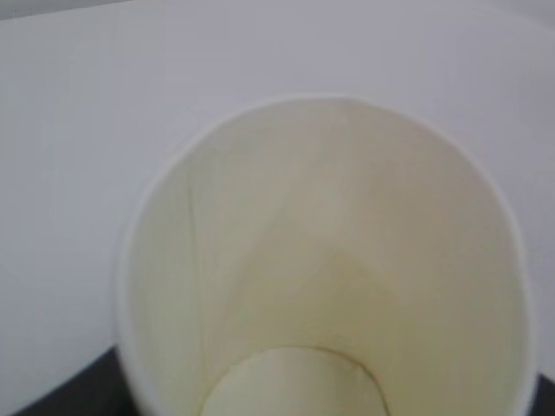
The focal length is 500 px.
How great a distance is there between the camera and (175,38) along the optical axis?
0.31 meters

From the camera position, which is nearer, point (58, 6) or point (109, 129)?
point (109, 129)

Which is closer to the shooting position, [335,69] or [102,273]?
[102,273]

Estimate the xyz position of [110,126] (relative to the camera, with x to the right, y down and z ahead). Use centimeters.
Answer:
(-7.8, -3.8, 23.6)

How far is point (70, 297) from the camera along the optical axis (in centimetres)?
16.2

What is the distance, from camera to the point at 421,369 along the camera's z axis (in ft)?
0.34

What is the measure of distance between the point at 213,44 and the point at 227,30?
2.3 centimetres

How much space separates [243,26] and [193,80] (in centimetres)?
8.0

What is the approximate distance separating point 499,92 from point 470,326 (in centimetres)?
22.2

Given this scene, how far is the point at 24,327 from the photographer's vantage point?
15.3cm

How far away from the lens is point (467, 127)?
0.25m

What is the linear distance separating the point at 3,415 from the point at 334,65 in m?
0.24

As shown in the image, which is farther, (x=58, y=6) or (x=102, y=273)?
(x=58, y=6)

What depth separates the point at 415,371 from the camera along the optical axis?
10.9cm

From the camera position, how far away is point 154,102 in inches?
9.96

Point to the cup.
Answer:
[327, 291]

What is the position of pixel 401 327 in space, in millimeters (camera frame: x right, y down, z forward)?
(31, 30, 123)

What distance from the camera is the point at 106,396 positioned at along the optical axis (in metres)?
0.08
